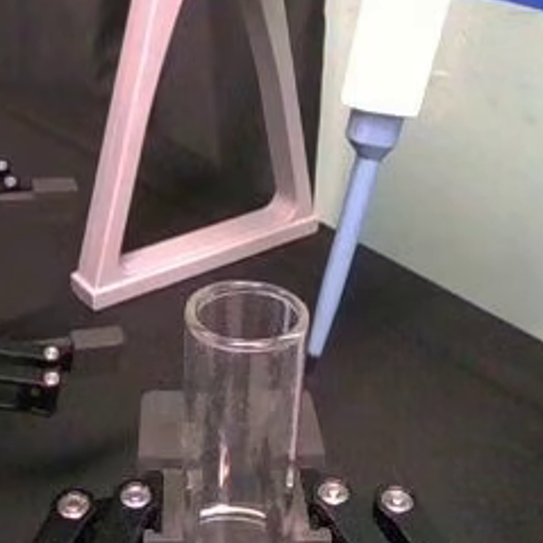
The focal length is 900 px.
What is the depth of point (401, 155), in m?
0.900
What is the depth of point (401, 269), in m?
0.530
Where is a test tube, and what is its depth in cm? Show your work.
Pixel: (241, 326)
Endpoints: (182, 439), (293, 442)
Span in the image = √((293 − 182)² + (442 − 439)²) = 111 px
True span ≈ 1.7 cm
Depth = focal length × true span / span in the image = 900 × 1.7 / 111 = 13.8 cm
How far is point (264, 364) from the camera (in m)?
0.131
